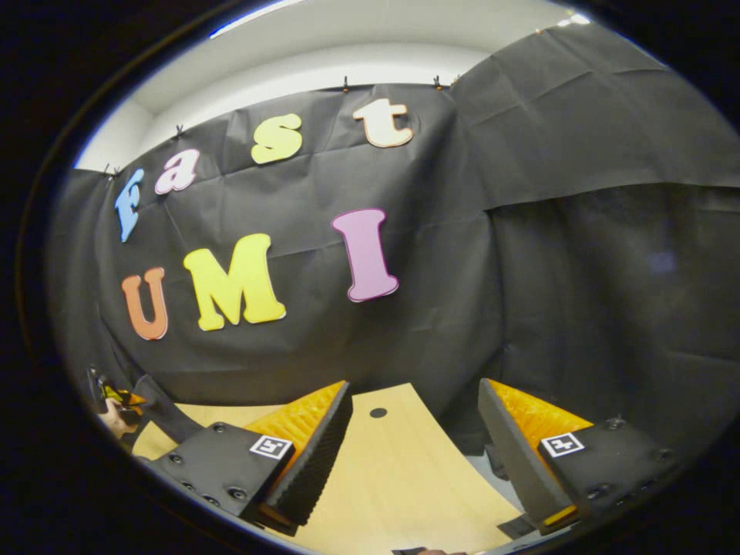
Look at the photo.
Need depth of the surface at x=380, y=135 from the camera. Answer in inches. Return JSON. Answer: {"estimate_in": 30.8}
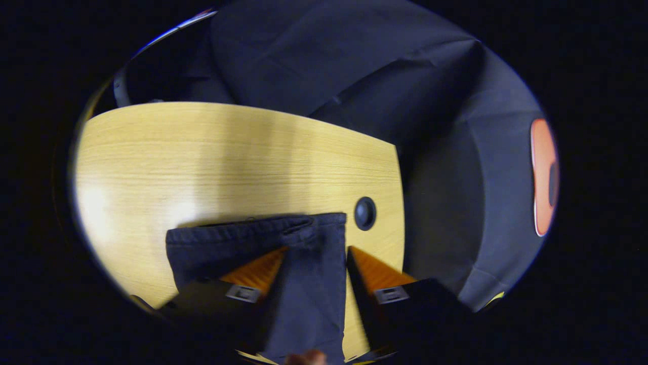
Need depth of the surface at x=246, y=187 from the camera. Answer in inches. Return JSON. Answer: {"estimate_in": 7.1}
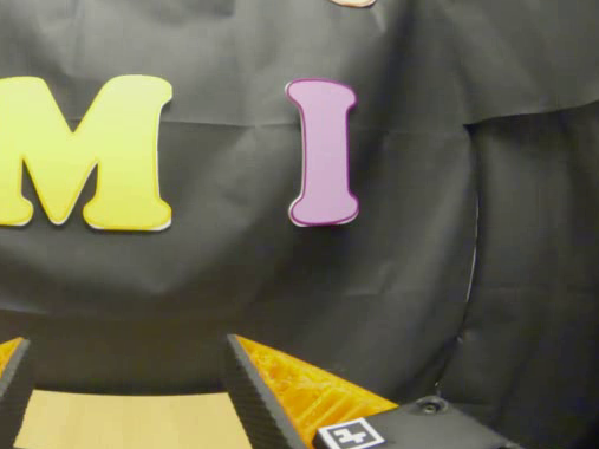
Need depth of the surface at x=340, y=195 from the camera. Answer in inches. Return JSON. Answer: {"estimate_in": 29.7}
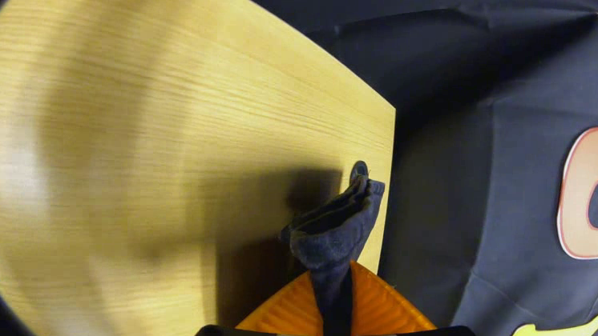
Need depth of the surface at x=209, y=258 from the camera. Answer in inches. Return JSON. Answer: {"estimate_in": 6.0}
